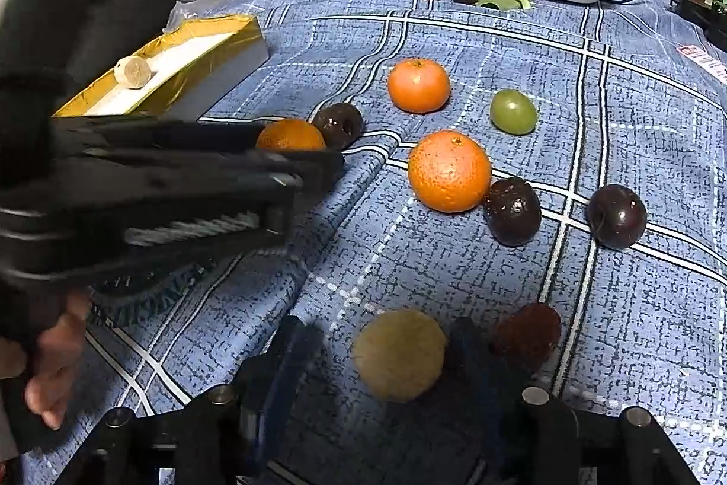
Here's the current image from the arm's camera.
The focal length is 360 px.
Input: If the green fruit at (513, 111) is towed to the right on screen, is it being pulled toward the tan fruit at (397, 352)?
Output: no
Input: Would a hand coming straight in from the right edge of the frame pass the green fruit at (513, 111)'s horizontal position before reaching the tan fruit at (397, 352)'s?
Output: yes
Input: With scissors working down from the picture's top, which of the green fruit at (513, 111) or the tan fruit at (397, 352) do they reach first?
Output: the green fruit
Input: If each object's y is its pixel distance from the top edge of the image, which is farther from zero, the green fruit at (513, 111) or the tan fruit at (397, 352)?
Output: the tan fruit
